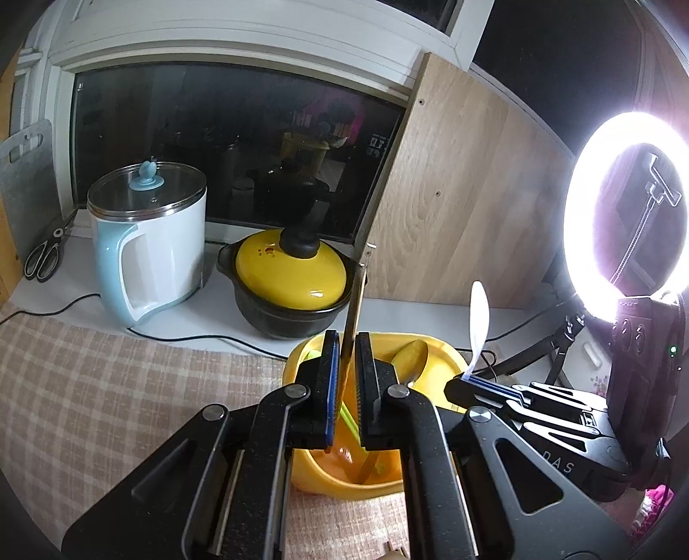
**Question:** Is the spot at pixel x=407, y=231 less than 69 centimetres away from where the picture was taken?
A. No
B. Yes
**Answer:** B

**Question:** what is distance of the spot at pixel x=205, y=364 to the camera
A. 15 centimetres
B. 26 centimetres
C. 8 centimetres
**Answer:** B

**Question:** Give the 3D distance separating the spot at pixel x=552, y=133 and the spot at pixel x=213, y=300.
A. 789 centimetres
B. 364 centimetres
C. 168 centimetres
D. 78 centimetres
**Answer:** D

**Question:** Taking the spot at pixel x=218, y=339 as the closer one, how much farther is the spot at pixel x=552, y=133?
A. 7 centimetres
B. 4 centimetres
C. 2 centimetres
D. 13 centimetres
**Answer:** D

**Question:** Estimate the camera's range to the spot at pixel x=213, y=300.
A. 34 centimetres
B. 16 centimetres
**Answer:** A

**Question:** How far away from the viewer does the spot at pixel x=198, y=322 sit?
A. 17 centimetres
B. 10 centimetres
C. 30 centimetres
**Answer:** C

